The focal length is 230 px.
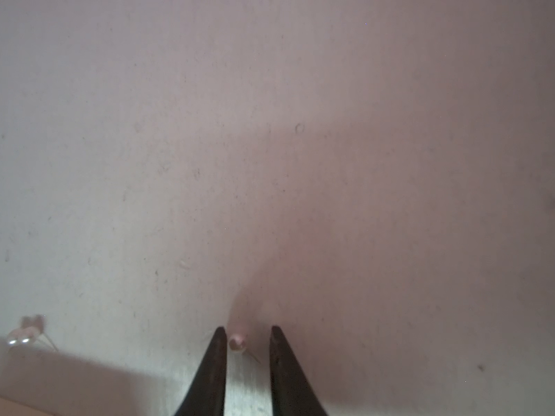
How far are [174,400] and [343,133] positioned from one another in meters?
0.133

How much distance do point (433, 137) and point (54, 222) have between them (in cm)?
17.7

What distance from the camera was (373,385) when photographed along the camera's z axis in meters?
0.098

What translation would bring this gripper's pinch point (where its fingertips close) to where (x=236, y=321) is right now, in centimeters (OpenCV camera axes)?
(-0.6, -0.4, 0.7)

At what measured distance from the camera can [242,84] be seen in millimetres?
106

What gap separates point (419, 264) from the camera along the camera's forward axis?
0.099 meters

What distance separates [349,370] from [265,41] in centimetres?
13.6

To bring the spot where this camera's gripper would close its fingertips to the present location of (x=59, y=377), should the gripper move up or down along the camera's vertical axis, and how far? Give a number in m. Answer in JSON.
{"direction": "down", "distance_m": 0.027}

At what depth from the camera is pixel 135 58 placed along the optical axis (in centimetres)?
10.8

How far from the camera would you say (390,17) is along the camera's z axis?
0.346ft

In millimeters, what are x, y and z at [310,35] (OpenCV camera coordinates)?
(14, -71, 106)

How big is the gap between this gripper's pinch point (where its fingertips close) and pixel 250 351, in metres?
0.009

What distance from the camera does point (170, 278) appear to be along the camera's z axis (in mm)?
102

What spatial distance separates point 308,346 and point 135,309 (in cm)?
8.0

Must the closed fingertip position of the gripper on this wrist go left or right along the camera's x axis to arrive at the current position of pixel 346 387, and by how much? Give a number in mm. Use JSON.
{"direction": "right", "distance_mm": 39}

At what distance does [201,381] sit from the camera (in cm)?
6.4

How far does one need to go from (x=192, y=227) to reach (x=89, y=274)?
5.7cm

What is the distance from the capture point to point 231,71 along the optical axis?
0.106m

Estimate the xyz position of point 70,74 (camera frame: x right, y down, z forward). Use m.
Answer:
(-0.109, -0.066, 0.109)

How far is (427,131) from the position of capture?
0.102 m

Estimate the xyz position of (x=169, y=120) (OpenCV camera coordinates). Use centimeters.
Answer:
(-5.2, -3.9, 10.6)

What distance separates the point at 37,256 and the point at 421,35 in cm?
20.2
